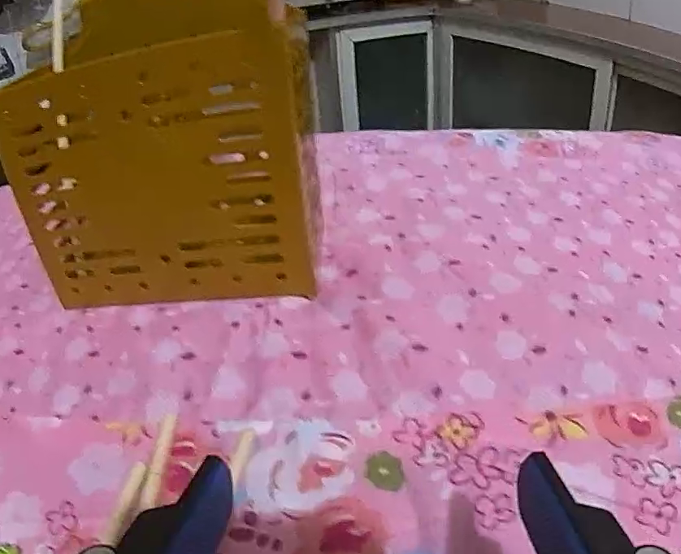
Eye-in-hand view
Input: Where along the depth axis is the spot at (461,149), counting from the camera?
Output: The depth is 37.3 centimeters.
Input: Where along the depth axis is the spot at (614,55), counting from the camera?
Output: The depth is 82.5 centimeters.
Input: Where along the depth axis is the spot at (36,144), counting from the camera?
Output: The depth is 19.9 centimeters.
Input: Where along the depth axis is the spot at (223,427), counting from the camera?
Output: The depth is 18.3 centimeters.
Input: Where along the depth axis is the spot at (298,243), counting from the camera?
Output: The depth is 23.0 centimeters.
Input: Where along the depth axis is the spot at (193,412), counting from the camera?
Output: The depth is 19.0 centimeters.
